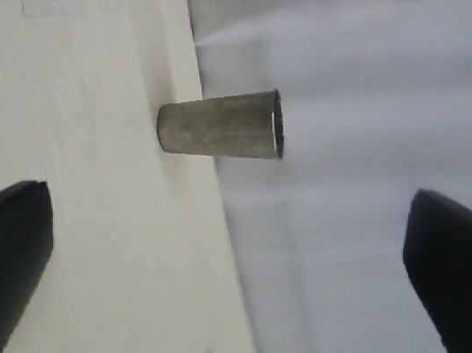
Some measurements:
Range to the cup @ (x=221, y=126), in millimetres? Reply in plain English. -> Along the camera's viewing axis, the cup @ (x=221, y=126) is 506mm out.
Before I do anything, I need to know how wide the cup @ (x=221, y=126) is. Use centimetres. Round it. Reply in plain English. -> The cup @ (x=221, y=126) is roughly 7cm across.
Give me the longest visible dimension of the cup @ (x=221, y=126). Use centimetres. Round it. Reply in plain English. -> The longest visible dimension of the cup @ (x=221, y=126) is 16cm.
